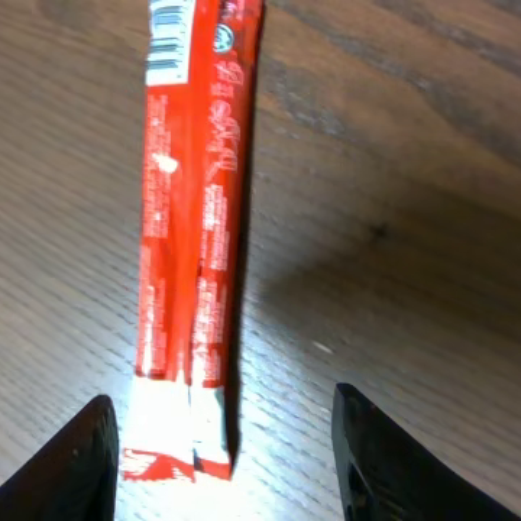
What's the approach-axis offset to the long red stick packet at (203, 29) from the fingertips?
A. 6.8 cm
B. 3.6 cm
A

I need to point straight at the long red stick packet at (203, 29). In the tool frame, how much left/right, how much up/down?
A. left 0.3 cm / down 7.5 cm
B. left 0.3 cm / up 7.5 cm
B

